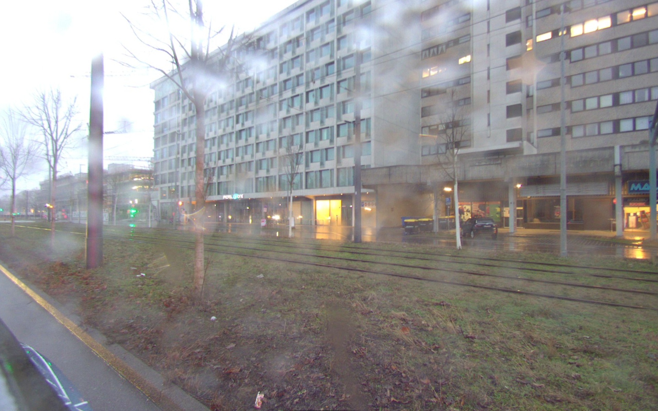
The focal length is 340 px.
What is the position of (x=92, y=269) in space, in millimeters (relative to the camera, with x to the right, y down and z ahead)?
(-5650, 1535, 8326)

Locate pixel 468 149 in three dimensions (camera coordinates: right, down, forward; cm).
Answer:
(1626, -595, 3840)

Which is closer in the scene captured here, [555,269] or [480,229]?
[555,269]

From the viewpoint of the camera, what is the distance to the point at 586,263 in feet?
31.2

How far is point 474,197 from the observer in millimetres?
38683

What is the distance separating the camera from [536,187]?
3012 centimetres

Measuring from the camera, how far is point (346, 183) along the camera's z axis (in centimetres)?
4330

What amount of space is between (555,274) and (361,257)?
17.1 ft

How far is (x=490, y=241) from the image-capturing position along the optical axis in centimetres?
2509

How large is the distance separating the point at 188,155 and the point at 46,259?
66425 millimetres

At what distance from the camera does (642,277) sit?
7.41 m

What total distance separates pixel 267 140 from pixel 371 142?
2003cm

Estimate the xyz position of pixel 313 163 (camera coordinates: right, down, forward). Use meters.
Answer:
(-1.49, -5.55, 47.94)

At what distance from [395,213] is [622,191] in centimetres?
2229

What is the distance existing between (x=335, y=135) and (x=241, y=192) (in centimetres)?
2180

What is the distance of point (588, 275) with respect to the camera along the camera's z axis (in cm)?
767

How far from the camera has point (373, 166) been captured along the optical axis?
134 ft

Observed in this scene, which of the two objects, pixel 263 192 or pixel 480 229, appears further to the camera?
pixel 263 192

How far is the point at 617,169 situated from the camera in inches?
989

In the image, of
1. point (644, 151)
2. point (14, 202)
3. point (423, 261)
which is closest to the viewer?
point (423, 261)

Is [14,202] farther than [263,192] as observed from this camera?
No

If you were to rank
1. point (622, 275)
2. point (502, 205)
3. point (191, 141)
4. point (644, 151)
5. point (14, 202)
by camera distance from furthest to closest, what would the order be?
1. point (191, 141)
2. point (502, 205)
3. point (644, 151)
4. point (14, 202)
5. point (622, 275)

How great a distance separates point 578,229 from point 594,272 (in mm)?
30006
